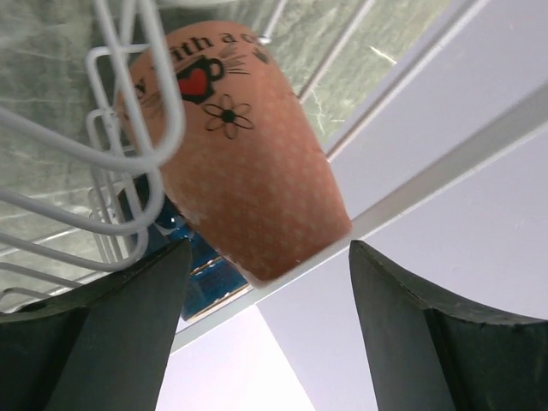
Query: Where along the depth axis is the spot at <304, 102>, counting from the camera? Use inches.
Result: roughly 10.8 in
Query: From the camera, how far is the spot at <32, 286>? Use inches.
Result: roughly 12.0 in
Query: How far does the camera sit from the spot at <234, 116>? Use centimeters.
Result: roughly 11.3 cm
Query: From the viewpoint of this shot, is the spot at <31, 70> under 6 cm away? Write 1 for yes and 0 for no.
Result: 0
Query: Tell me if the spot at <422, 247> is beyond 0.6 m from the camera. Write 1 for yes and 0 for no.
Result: 0
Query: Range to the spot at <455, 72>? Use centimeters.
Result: roughly 27.5 cm
